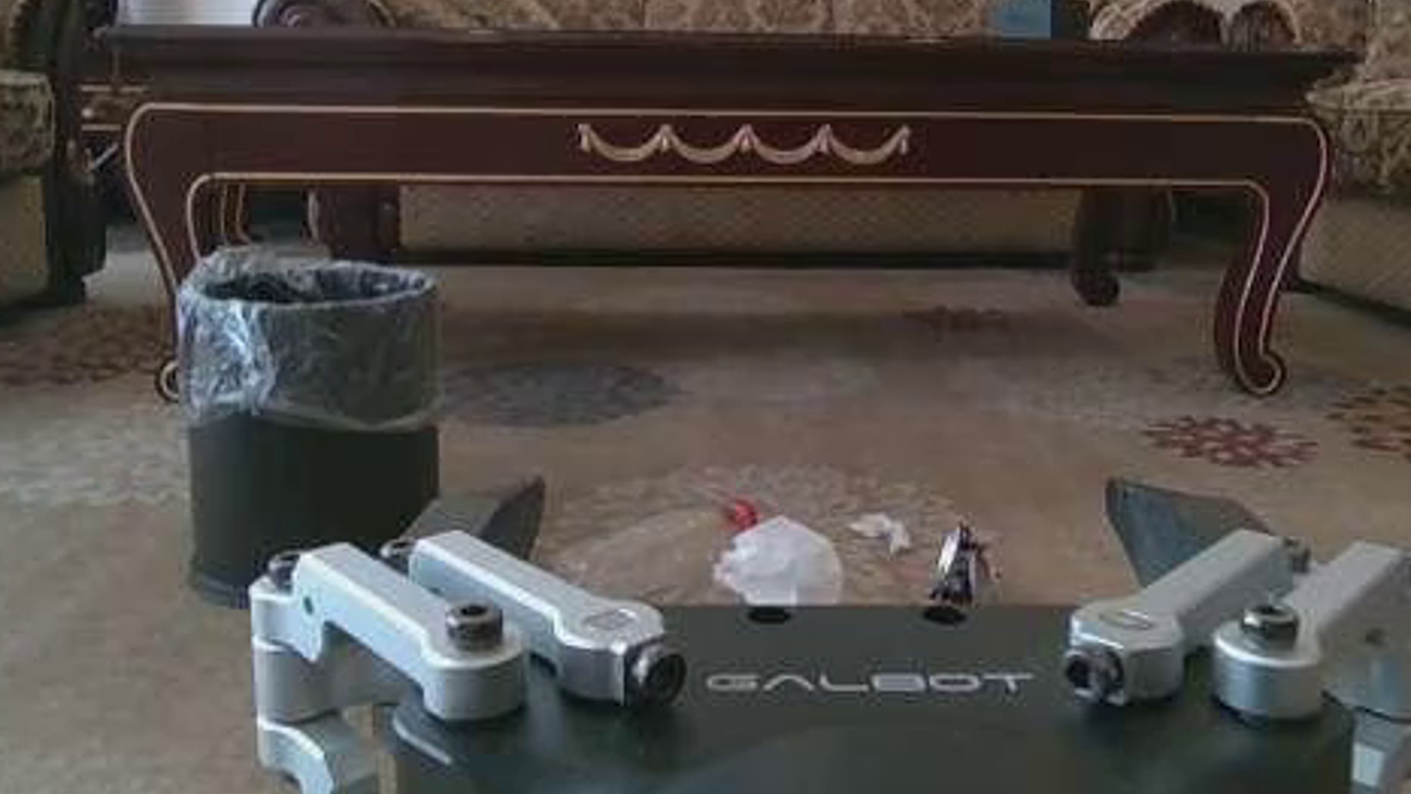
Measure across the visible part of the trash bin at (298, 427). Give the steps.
Actual size ≈ 20.3 cm
Endpoints: (189, 427), (437, 427)
Apparent size = 437 - 189 = 248 px
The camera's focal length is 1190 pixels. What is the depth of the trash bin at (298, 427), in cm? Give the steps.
Depth = focal length * actual size / apparent size = 1190 * 20.3 / 248 = 97.4 cm
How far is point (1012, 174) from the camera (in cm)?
166.2
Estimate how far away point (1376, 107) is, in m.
2.171
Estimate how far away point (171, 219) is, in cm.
158.3
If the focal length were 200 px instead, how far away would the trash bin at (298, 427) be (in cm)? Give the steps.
Depth = focal length * actual size / apparent size = 200 * 20.3 / 248 = 16.4 cm
